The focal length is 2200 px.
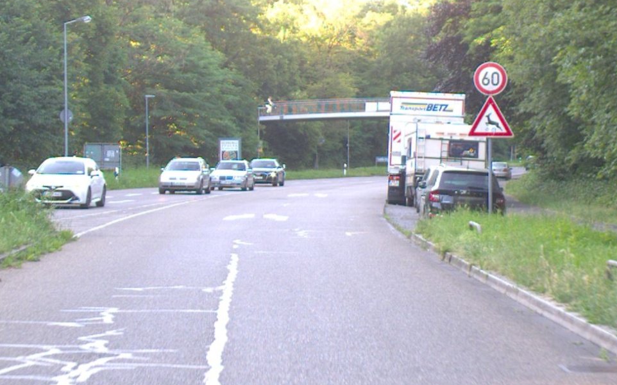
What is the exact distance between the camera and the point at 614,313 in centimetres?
1857

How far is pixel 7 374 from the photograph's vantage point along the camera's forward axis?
50.6ft

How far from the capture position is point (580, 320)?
64.8ft

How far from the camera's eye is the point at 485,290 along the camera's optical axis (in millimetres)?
25443

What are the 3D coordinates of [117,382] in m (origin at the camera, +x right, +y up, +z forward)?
(-1.30, -1.28, 14.93)

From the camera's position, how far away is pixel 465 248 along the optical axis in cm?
3220

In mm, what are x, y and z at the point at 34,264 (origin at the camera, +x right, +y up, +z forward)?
(-3590, -941, 28812)

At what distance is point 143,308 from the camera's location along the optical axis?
21.9m

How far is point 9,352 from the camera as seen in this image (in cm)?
1714

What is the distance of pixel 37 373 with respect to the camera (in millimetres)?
15472

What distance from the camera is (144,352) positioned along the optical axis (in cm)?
1732
